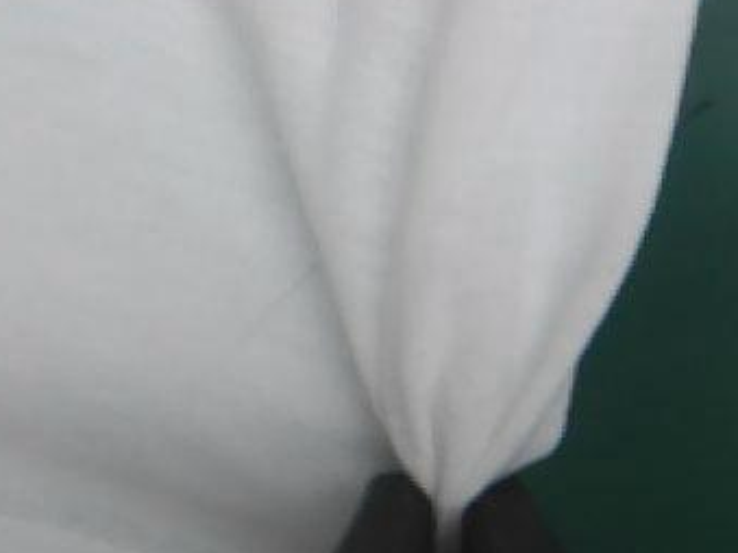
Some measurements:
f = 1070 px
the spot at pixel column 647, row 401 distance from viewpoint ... 19.9 centimeters.
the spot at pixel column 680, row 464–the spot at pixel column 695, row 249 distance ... 4.2 centimeters.
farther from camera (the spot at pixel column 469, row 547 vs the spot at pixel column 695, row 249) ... The spot at pixel column 695, row 249.
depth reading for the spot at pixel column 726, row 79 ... 18.2 centimeters.
